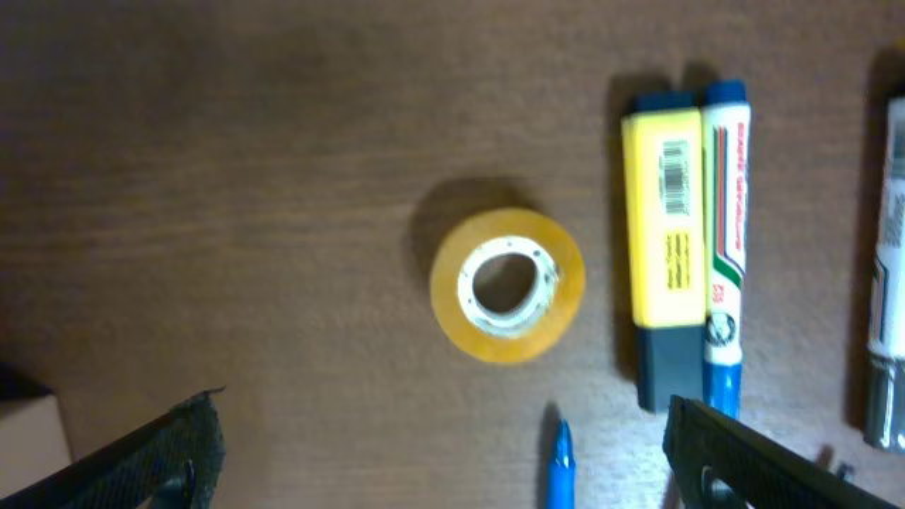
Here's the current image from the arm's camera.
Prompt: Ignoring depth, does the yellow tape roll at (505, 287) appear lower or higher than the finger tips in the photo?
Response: higher

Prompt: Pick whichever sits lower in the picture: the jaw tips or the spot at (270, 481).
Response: the spot at (270, 481)

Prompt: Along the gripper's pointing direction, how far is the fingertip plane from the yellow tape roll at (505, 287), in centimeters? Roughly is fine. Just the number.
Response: 9

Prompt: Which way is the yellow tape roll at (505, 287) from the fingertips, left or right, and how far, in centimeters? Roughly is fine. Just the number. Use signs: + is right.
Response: +2

